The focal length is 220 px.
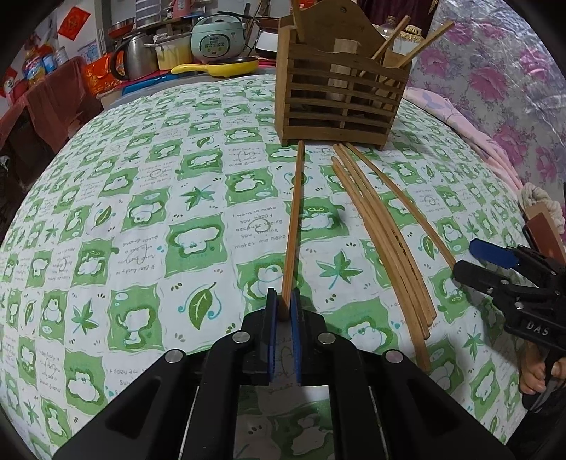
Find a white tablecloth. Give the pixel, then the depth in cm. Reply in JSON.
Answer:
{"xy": [149, 198], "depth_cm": 16.5}

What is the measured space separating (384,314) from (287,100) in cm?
20.9

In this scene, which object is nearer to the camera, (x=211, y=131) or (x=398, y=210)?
(x=398, y=210)

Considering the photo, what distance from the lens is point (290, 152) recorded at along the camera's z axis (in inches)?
8.69

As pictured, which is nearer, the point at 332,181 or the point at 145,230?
the point at 145,230

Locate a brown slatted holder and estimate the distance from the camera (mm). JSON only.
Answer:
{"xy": [336, 103], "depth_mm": 194}

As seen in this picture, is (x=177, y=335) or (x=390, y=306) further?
(x=390, y=306)

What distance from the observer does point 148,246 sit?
138mm

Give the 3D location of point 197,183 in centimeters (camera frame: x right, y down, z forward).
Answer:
(-7.7, -5.2, 18.0)

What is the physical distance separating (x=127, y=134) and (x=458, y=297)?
0.455m

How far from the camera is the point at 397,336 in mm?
117

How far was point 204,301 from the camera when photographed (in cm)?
12.1

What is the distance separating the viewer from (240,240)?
0.149 metres

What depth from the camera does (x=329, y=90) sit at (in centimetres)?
18.2

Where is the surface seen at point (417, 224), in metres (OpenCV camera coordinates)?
(0.126, -0.016, 0.177)

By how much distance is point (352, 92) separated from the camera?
186mm

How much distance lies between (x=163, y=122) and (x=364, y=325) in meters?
0.358

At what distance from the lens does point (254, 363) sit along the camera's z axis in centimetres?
6.6

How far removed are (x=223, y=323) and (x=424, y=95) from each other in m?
0.701
